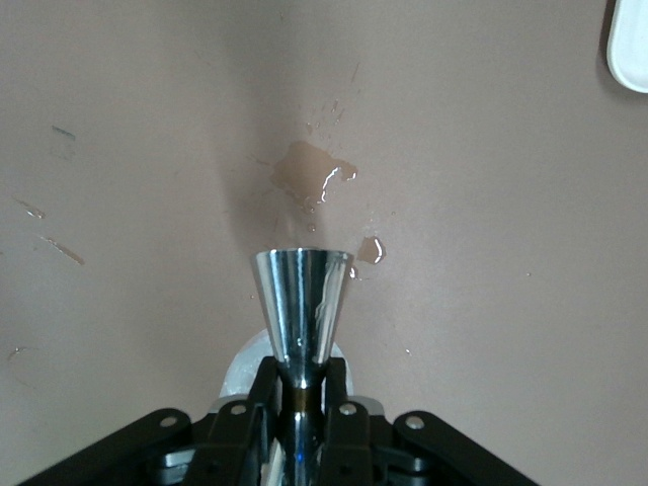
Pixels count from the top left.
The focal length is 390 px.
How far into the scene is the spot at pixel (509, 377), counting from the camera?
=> Roughly 38.8cm.
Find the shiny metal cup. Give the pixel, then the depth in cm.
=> (302, 298), 14.1cm
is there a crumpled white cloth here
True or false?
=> False.
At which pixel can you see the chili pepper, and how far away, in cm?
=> I can't tell, because I don't see any chili pepper.
